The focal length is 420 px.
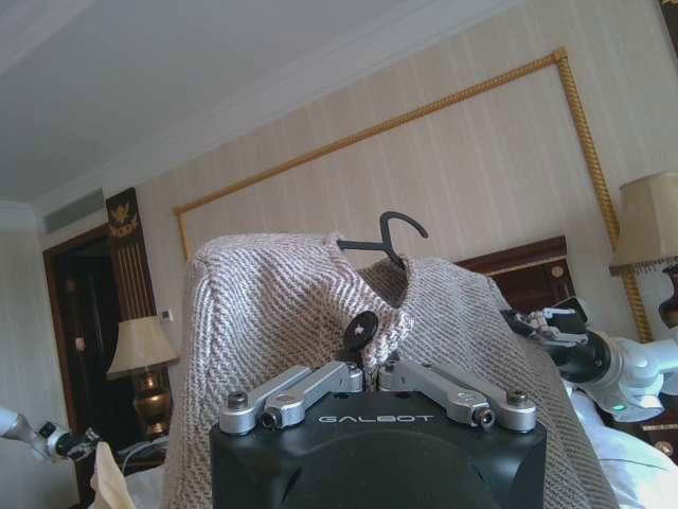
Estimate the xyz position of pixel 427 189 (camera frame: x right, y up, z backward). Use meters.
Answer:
(0.432, 0.354, -2.093)

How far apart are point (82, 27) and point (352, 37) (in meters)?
1.27

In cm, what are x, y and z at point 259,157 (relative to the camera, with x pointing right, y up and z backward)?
(-49.7, 61.9, -252.0)

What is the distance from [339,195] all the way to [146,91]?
1.22 meters

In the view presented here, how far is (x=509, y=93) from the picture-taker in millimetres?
1933

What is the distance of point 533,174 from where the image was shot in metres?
1.89

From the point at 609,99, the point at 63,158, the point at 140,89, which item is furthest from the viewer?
the point at 63,158

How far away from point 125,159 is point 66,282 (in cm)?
125.2

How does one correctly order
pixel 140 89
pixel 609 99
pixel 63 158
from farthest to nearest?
1. pixel 63 158
2. pixel 140 89
3. pixel 609 99

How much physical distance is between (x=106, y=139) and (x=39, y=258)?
142.7 cm

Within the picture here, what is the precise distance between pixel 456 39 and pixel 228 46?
1.14 meters

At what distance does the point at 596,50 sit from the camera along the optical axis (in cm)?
177.9

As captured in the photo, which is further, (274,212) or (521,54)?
(274,212)

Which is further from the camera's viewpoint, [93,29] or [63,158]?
[63,158]

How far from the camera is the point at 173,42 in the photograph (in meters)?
1.98

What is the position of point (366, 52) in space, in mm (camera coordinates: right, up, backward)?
(132, 1108, -2219)

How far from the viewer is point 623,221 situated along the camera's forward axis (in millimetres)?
1536

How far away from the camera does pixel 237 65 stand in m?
2.28

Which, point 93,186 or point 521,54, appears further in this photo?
point 93,186

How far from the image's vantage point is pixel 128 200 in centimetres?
297.1

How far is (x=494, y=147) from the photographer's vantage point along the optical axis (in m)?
1.96

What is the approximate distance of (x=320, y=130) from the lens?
2343 millimetres

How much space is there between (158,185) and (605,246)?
8.769 ft
